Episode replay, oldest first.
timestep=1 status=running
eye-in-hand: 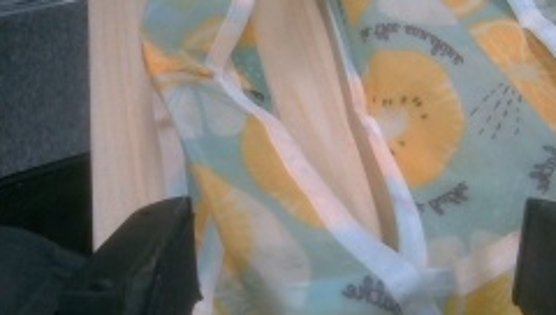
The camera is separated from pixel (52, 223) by 13.1 inches.
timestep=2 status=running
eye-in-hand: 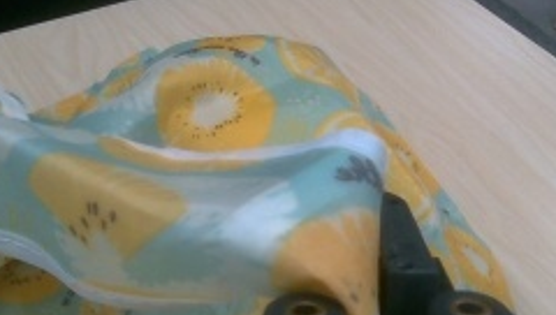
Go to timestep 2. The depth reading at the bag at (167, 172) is 4.3 inches.
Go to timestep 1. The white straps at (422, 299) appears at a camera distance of 3.8 inches.
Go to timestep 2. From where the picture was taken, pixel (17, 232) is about 5.1 inches away.
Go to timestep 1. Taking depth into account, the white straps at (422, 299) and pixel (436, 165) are 2.4 inches apart.
